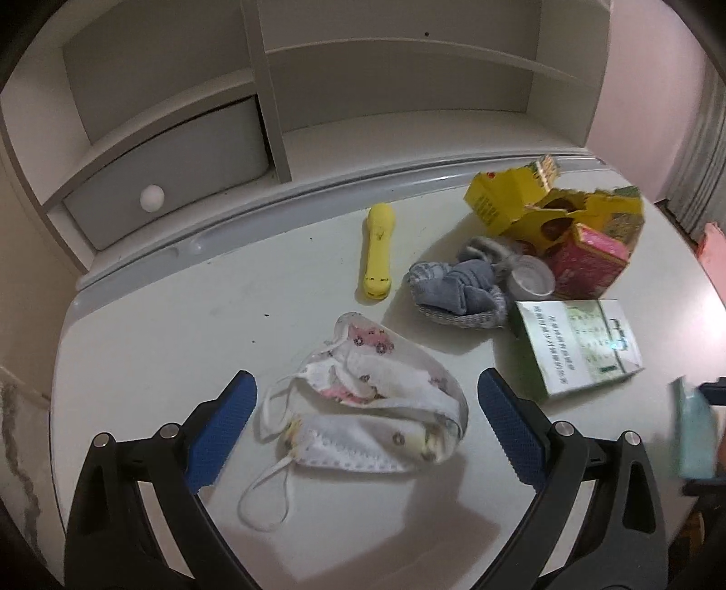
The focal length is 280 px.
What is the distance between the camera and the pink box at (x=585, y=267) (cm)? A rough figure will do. Estimated at 13 cm.
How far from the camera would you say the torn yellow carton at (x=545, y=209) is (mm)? Around 125 mm.
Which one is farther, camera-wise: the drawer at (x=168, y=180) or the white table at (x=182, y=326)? The more distant is the drawer.
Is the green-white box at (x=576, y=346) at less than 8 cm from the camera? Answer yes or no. no
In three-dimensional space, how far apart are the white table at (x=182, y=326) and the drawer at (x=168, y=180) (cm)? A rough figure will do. I get 15 cm.
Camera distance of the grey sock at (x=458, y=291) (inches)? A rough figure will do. Close to 5 in.
